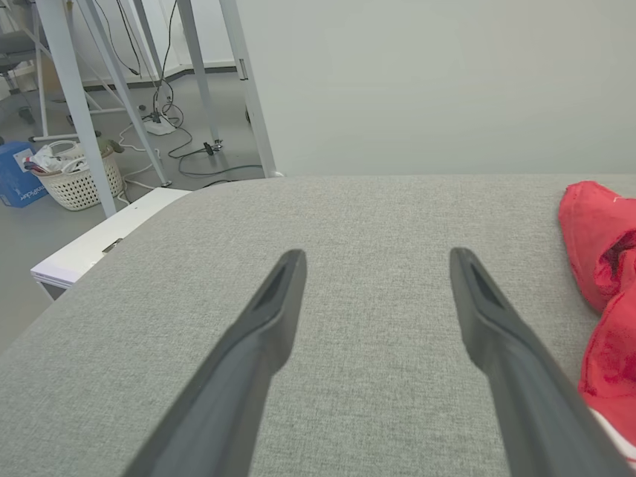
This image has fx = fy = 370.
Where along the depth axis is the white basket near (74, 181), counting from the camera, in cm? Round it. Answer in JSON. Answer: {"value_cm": 126}
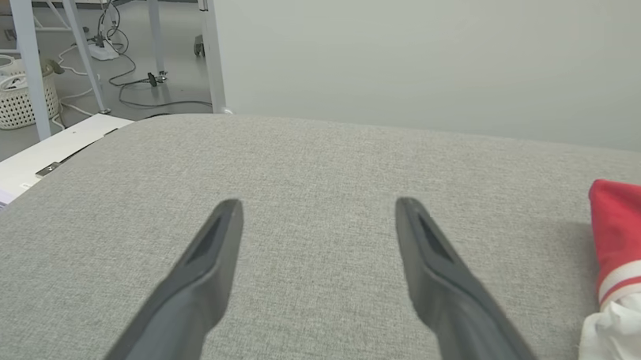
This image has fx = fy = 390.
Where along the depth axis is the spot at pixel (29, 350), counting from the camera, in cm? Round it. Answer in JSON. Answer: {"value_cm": 20}
